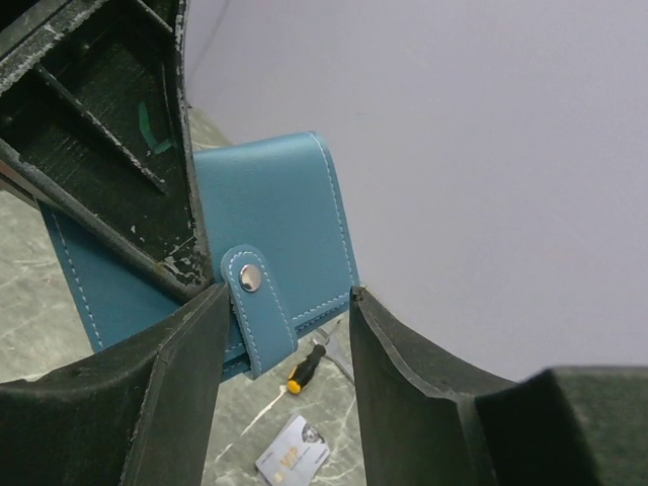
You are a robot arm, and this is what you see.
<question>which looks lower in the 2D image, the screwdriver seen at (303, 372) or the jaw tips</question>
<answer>the screwdriver seen at (303, 372)</answer>
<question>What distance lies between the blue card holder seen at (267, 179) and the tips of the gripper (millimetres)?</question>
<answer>about 45 mm</answer>
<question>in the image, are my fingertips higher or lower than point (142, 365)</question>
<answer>higher</answer>
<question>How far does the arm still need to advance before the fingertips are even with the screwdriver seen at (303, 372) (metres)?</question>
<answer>about 0.144 m</answer>
